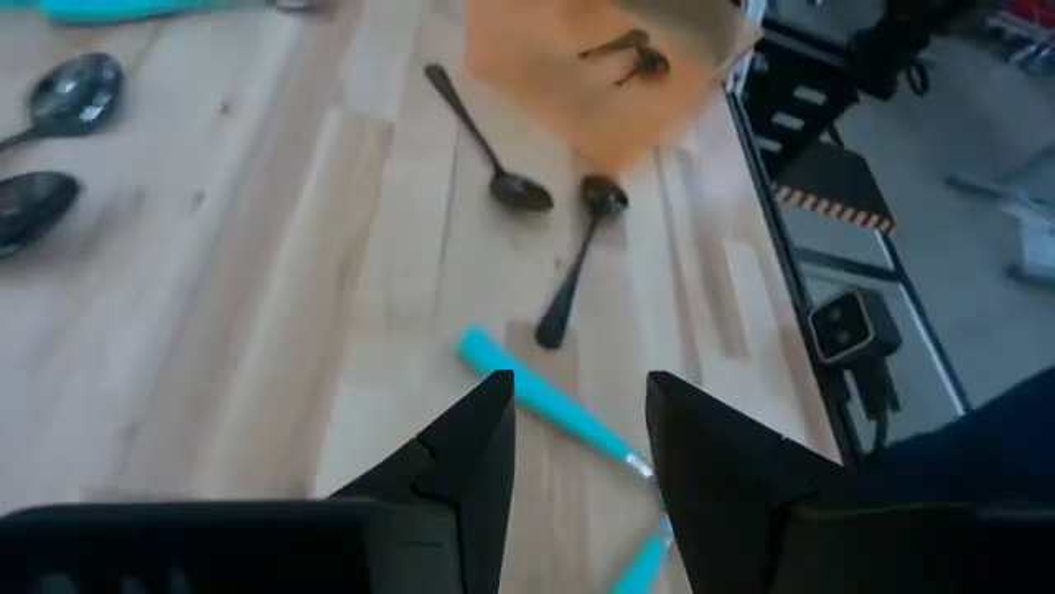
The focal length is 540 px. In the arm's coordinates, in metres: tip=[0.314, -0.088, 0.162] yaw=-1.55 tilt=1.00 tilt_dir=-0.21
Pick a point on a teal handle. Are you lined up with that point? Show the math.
Teal handle: at (536, 396)
Where the gripper would land if lowered straight down: (428, 546)
Gap right in the image ≈ 0.048 m
Gap up in the image ≈ 0.075 m
Image right, in the arm's axes = (cos(yaw), sin(yaw)) = (cos(-1.55), sin(-1.55)) = (0.021, -1.000)
Image up, in the arm's axes = (-sin(yaw), cos(yaw)) = (1.000, 0.021)
Move = gap right × image right + gap up × image up = 0.048 × (0.021, -1.000) + 0.075 × (1.000, 0.021) = (0.076, -0.046) m
Target = tip + move = (0.314, -0.088) + (0.076, -0.046) = (0.390, -0.134) m
Length of the move = √(0.076² + (-0.046)²) = 0.089 m
Lined up (within 0.02 m)? 0.089 ≥ 0.02, so no
